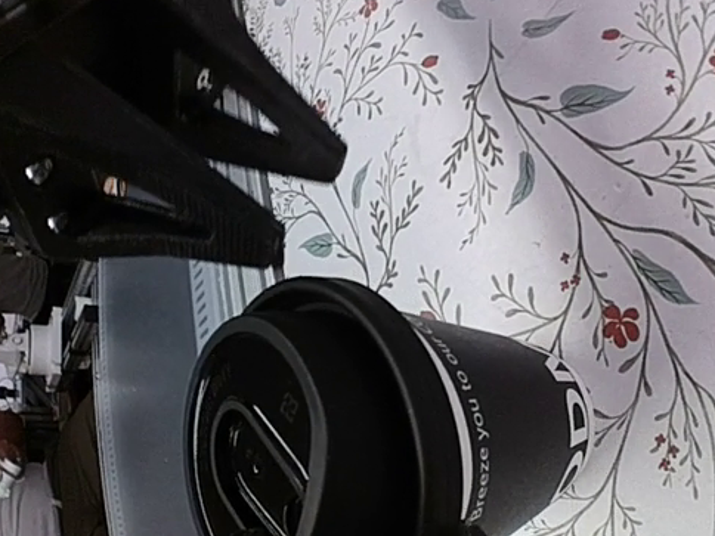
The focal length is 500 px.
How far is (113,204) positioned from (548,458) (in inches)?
5.56

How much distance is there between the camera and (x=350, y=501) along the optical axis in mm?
79

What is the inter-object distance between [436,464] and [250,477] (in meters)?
0.048

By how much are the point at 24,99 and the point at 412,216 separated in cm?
18.4

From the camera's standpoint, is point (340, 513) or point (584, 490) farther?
point (584, 490)

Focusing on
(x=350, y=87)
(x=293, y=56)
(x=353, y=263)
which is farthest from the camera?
(x=293, y=56)

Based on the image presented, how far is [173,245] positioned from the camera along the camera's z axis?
124 mm

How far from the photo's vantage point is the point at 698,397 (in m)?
0.134

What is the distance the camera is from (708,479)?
12.5 cm

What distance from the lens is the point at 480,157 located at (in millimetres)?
217

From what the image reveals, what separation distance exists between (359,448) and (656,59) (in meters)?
0.174

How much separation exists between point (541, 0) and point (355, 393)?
0.201 m

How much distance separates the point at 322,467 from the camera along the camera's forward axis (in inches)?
3.09

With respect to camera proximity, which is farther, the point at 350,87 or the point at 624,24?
the point at 350,87

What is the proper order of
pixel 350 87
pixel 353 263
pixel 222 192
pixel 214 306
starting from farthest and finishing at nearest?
pixel 214 306 > pixel 350 87 > pixel 353 263 > pixel 222 192

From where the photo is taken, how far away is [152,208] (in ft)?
0.421

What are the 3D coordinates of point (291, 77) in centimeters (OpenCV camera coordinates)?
(-4.8, -14.1, 35.4)

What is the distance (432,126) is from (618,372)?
146 millimetres

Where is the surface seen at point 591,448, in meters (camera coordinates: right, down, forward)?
(0.084, 0.063, 0.159)

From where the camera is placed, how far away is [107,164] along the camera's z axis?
0.100 meters

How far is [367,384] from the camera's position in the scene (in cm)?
9.0

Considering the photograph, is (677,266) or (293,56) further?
(293,56)

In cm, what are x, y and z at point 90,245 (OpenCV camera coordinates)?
(-7.5, -0.7, 12.8)
